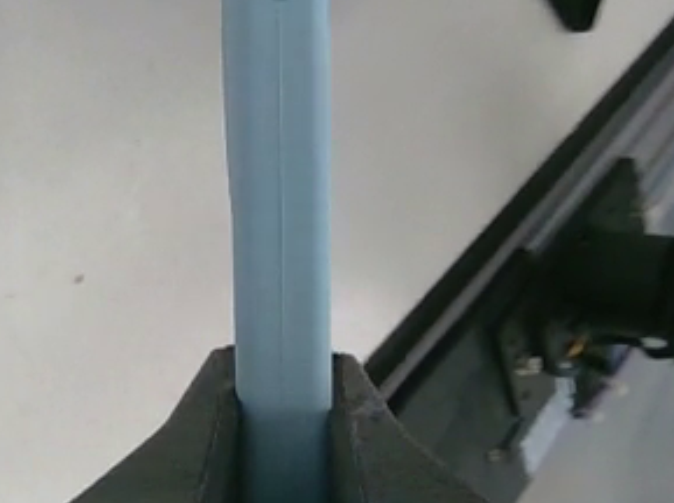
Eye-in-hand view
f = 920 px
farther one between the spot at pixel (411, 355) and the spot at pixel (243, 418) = The spot at pixel (411, 355)
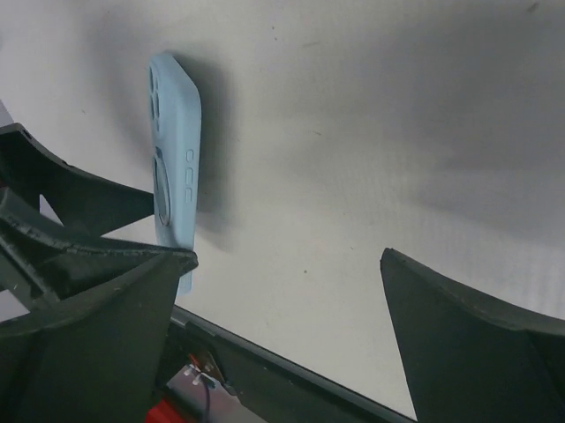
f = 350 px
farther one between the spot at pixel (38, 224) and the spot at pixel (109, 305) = The spot at pixel (38, 224)
